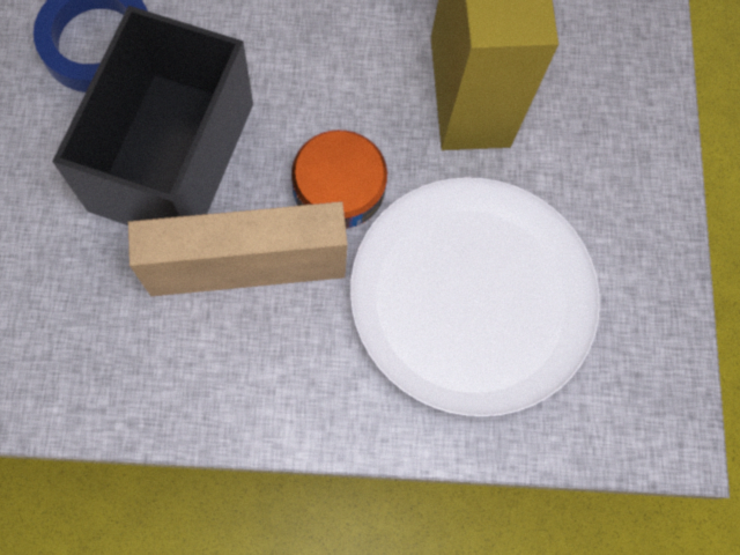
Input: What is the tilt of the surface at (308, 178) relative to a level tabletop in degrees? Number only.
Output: 0
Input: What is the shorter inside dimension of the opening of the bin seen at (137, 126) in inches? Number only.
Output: 4
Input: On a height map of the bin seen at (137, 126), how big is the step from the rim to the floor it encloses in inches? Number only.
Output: 4
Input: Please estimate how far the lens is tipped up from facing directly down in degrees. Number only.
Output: 18
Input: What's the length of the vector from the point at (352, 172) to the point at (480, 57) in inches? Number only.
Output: 6
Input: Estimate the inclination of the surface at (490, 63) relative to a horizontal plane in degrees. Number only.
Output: 90
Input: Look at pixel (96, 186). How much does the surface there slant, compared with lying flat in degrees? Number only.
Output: 90
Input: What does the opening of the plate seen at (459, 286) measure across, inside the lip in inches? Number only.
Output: 8
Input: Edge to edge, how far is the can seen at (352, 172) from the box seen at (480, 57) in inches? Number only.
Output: 2
